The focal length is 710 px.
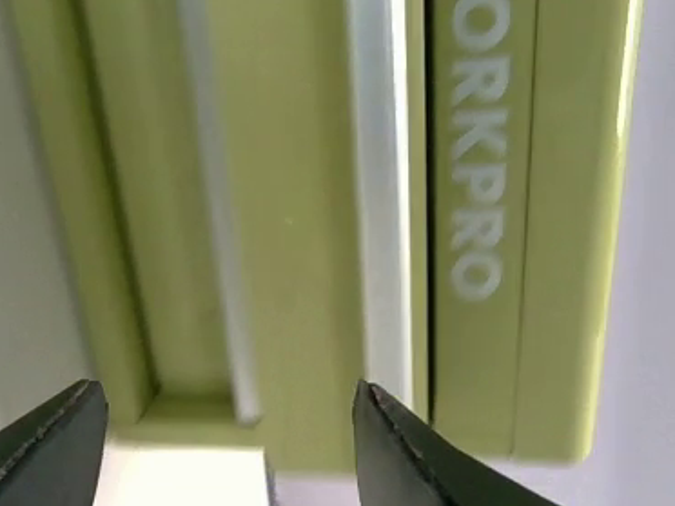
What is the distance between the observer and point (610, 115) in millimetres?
236

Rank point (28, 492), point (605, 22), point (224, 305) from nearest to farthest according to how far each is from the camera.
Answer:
point (28, 492)
point (605, 22)
point (224, 305)

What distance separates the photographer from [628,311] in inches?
23.59

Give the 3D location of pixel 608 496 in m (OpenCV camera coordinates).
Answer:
(0.247, 0.223, 0.660)

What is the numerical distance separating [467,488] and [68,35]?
221 millimetres

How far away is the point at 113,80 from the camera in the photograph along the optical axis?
0.864 ft

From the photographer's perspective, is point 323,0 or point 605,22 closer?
point 323,0

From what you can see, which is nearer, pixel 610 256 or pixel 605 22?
pixel 605 22

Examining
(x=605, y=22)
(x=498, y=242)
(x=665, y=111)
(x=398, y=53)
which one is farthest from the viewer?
(x=665, y=111)

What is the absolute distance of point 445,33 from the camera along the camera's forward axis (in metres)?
0.232

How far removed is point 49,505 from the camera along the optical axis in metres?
0.105

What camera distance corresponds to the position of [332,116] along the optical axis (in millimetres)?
207

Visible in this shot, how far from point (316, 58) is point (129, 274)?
5.34 inches

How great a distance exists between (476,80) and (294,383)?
0.117m

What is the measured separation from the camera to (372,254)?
206 millimetres

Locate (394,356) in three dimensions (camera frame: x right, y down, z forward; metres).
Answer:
(0.017, 0.032, 0.219)

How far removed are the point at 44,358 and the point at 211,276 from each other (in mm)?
72

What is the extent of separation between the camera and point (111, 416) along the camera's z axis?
30.6 cm

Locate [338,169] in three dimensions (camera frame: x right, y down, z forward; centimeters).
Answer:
(0.0, -2.4, 21.2)

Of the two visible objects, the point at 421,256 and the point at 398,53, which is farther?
the point at 421,256

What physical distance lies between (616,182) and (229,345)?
156 mm

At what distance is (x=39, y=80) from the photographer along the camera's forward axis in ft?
0.822

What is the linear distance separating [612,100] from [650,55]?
1.110ft
